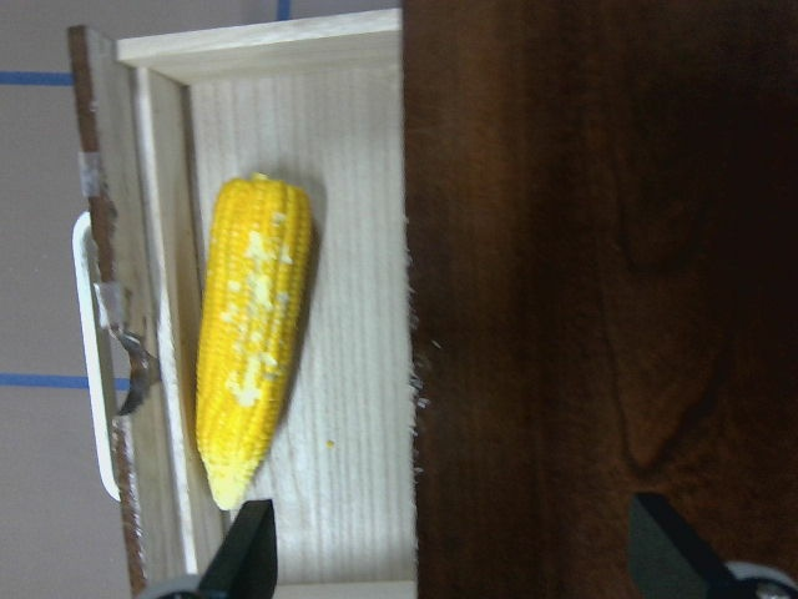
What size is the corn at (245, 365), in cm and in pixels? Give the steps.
Actual size: about 18.0 cm
Edges: (230, 508), (267, 178)
Size in pixels = sqrt((267 - 230)^2 + (508 - 178)^2) = 332 px
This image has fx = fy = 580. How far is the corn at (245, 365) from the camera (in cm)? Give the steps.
Depth = focal length * actual size / size in pixels = 580 * 18.0 / 332 = 31.4 cm
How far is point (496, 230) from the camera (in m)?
0.239
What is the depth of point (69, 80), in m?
0.448
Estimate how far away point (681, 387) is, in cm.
24.5
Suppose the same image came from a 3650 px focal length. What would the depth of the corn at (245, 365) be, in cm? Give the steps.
Depth = focal length * actual size / size in pixels = 3650 * 18.0 / 332 = 197.9 cm
